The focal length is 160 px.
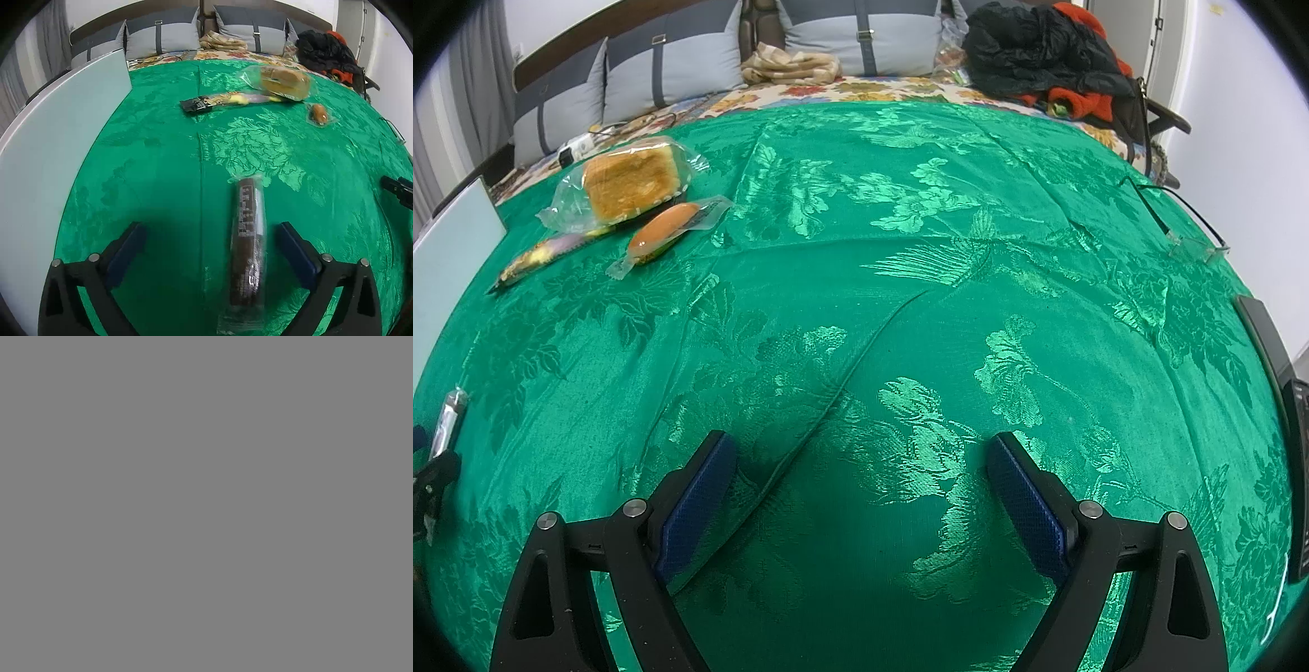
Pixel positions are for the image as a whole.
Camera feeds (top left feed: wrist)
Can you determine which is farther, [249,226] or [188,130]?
[188,130]

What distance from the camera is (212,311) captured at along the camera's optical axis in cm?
7.9

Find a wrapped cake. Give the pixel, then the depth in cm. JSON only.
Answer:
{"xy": [281, 81], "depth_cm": 18.5}

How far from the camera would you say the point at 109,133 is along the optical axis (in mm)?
189

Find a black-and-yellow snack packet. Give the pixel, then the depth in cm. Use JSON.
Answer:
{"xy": [227, 99], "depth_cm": 20.0}

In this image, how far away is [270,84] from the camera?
0.196 metres

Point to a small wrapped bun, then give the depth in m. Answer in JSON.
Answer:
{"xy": [319, 115], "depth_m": 0.193}

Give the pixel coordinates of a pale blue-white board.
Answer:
(52,144)

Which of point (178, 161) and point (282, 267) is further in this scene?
point (178, 161)

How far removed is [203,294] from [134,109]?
262 millimetres

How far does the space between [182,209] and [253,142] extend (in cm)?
10.5

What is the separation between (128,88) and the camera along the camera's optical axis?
0.854 feet

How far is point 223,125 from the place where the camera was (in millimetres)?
185

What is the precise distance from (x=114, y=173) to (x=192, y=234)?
0.103 metres

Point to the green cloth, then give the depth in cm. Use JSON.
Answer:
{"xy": [160, 160], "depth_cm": 15.4}

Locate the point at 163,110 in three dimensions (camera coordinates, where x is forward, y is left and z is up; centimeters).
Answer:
(21.2, 6.5, 9.9)

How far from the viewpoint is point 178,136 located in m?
0.175

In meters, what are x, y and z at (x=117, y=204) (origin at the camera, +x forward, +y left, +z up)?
(0.126, 0.082, -0.024)

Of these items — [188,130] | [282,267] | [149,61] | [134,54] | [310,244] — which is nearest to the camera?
[310,244]

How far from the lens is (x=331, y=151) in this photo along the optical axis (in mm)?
162

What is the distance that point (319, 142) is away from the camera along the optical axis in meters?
0.171

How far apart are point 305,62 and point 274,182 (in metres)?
1.228
